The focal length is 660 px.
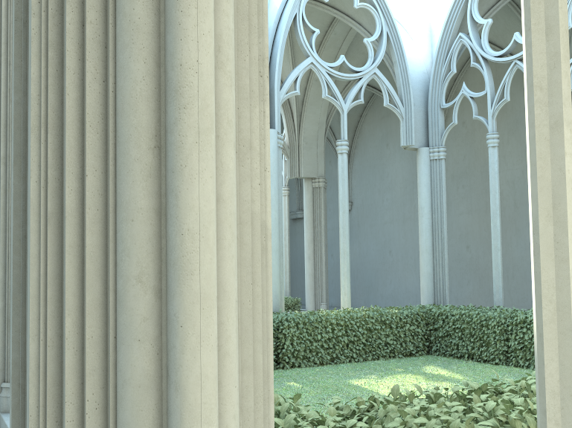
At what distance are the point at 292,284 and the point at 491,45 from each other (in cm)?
1366

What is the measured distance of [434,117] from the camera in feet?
43.8

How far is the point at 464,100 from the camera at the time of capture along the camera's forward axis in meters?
18.6

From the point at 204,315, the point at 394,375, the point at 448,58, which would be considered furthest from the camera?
the point at 448,58

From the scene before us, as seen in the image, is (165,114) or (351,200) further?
(351,200)

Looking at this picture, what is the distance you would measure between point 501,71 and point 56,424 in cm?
1750

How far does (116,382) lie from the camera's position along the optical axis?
165 centimetres

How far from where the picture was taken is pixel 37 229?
5.64 feet

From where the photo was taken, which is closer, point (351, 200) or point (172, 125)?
point (172, 125)

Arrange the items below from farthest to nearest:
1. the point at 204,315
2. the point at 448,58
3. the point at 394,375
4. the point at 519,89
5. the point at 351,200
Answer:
the point at 351,200 > the point at 519,89 > the point at 448,58 > the point at 394,375 > the point at 204,315

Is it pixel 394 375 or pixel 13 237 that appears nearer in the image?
pixel 13 237

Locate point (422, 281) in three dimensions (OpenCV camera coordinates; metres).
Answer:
(2.72, 1.35, 13.15)

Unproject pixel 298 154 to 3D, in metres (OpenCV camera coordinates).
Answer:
(0.33, -1.54, 17.26)

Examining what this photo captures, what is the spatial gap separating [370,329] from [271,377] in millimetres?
9507

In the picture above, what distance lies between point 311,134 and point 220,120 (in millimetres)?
15626

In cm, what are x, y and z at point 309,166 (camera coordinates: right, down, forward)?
(62, -123, 1721)

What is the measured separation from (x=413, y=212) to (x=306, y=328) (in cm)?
1061

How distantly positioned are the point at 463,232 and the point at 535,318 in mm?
16229

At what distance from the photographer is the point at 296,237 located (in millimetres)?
26824

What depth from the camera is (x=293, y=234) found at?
27047mm

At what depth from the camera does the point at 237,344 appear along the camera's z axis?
1.77 m

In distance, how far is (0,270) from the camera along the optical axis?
498cm

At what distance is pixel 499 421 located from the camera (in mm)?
3312
